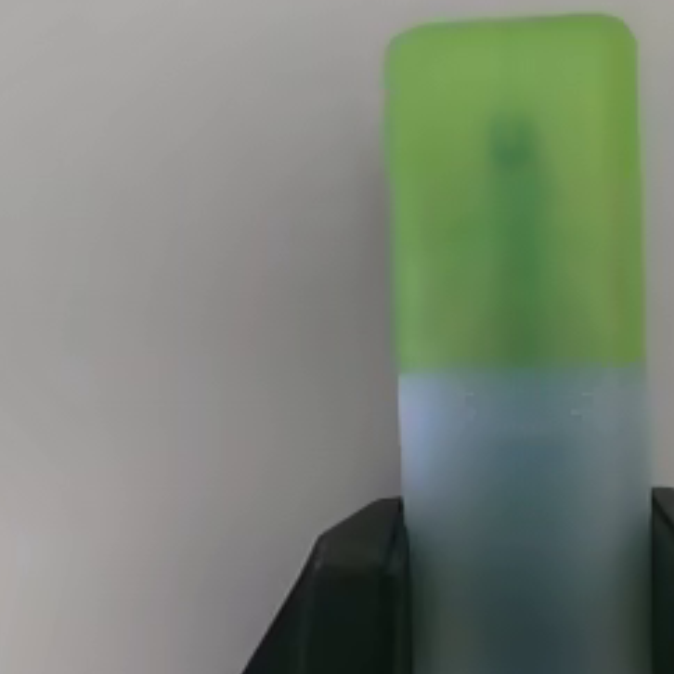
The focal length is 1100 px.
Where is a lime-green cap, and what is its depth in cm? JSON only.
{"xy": [511, 115], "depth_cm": 10.9}
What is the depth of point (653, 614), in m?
0.11
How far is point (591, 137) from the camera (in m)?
0.11
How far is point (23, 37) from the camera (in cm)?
15.7
